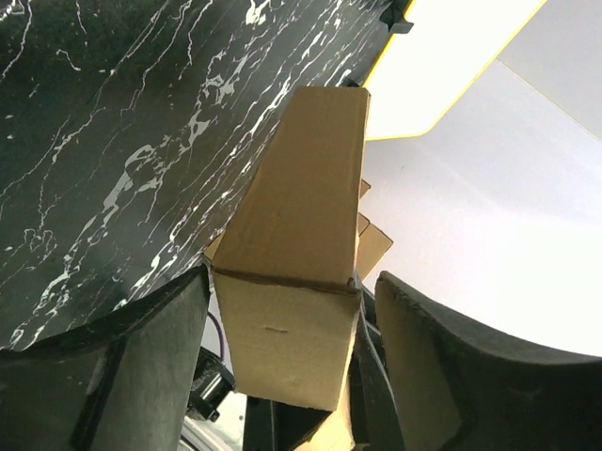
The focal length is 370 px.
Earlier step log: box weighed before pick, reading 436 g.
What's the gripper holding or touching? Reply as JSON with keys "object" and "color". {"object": "cardboard box", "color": "brown"}
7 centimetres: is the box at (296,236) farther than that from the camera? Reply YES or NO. YES
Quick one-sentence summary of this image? A wrist-camera view of a brown cardboard box between two dark gripper fingers, next to a dark marble-patterned surface with white veins.
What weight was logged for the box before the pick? 436 g
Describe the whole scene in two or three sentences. A plain brown cardboard box sits between two dark gripper fingers at the bottom of the view. A dark surface with white marble veining fills the left side, with a plain pale area on the right. More brown cardboard pieces and some black items are partly hidden behind the box, and a white panel with a yellow edge is at the top right.
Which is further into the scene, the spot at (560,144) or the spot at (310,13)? the spot at (560,144)
